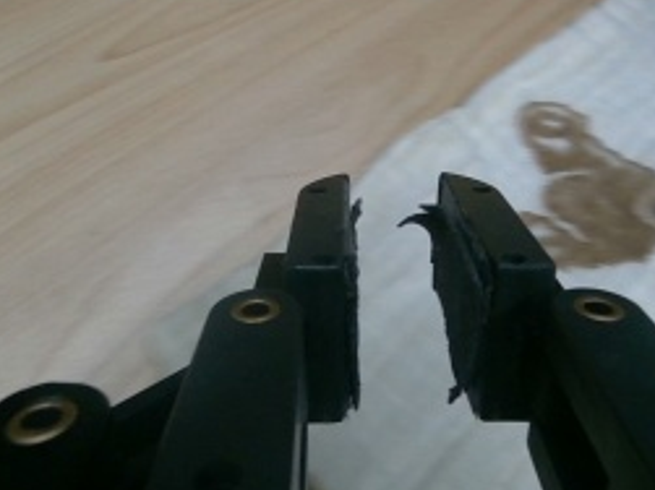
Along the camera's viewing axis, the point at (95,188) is 15.9 cm out.
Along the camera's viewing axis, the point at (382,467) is 13.4 cm out.
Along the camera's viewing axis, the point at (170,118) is 17.1 cm out.
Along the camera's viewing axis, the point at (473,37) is 19.7 cm out.
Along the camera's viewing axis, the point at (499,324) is 7.9 cm out.
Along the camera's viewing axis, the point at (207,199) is 16.0 cm out.
